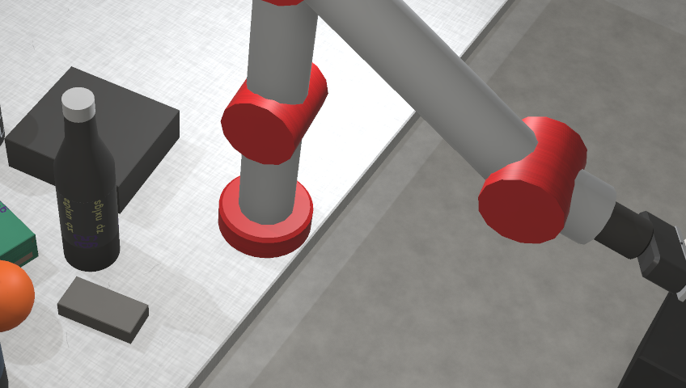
- What is the distance between the camera and the bottle at (86, 187)? (Unit: meters)
- Approximately 1.11 meters
- How far is it from the block at (103, 309) over to the bottle at (86, 187)? (Unit: meters)
- Approximately 0.13 meters
- Check whether the distance from the camera to the box at (120, 127) exceeds 0.7 meters. Answer yes or no.
- Yes
